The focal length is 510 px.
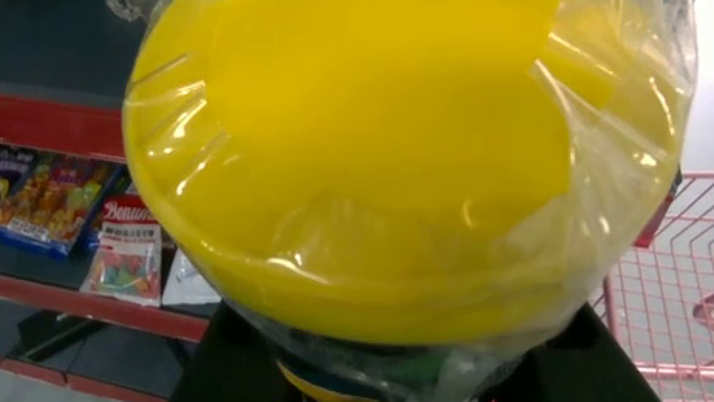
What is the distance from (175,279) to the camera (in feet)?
2.38

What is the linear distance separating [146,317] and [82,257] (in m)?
0.14

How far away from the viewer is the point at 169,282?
2.387 feet

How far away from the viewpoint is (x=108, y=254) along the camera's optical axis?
746 mm

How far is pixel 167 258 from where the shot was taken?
74.9 cm

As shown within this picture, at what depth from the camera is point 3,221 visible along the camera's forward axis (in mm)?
782

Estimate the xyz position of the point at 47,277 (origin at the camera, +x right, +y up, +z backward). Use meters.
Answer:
(-0.473, -0.117, -0.749)

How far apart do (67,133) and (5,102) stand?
0.05 m

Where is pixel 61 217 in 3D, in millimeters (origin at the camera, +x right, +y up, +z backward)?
(-467, -26, -779)

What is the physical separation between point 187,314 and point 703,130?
1.72 meters

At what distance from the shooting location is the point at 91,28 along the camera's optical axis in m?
0.42

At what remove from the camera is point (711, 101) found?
1.73 m

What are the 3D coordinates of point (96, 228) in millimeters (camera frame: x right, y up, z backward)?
(-413, -44, -784)

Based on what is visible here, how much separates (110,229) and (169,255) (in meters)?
0.10

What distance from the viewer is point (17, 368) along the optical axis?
1.11 meters

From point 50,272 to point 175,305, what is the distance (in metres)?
0.21

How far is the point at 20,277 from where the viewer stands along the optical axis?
29.67 inches
